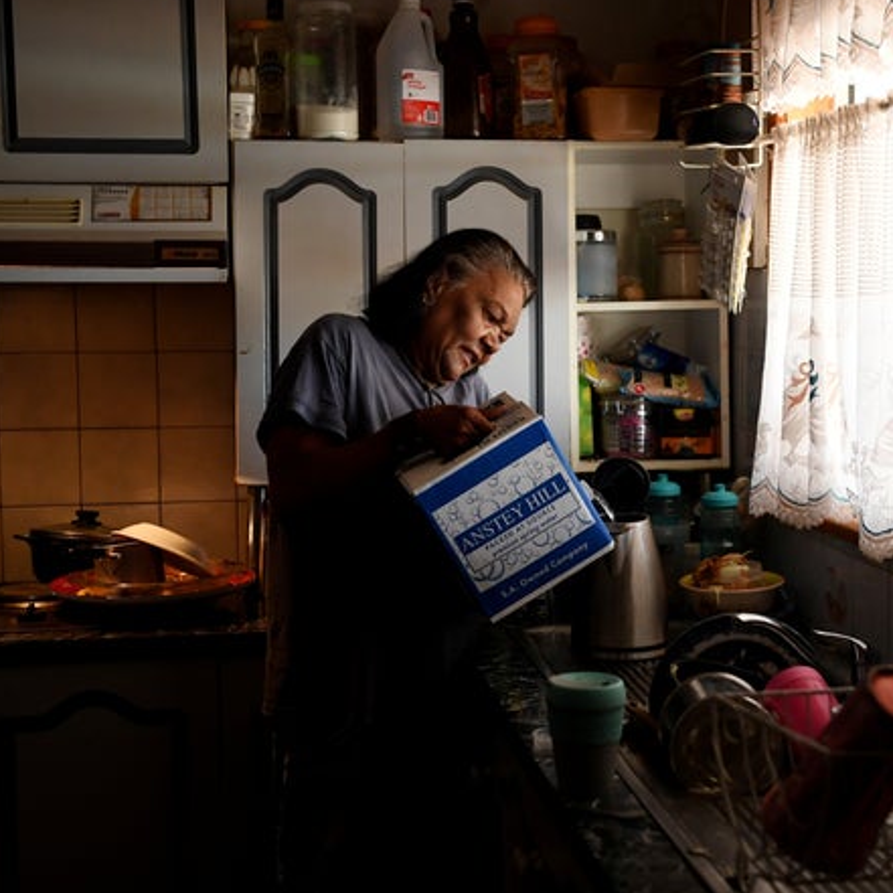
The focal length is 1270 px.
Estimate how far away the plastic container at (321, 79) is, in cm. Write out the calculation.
Edges: (323, 0), (327, 140)
Physical size: about 25.9 cm
Size in the image = sqrt((327 - 323)^2 + (140 - 0)^2) = 140 px
Distance = focal length * physical size / size in the image = 1270 * 25.9 / 140 = 234.9 cm
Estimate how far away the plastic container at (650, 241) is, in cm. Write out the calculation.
Edges: (654, 199), (659, 297)
Physical size: about 20.0 cm
Size in the image = sqrt((659 - 654)^2 + (297 - 199)^2) = 98 px
Distance = focal length * physical size / size in the image = 1270 * 20.0 / 98 = 259.2 cm
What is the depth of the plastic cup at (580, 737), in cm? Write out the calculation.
Edges: (585, 671), (585, 804)
Physical size: about 13.4 cm
Size in the image = 804 - 671 = 133 px
Distance = focal length * physical size / size in the image = 1270 * 13.4 / 133 = 128.0 cm
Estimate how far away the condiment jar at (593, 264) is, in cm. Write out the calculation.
Edges: (596, 229), (596, 300)
Physical size: about 13.9 cm
Size in the image = 300 - 229 = 71 px
Distance = focal length * physical size / size in the image = 1270 * 13.9 / 71 = 248.6 cm
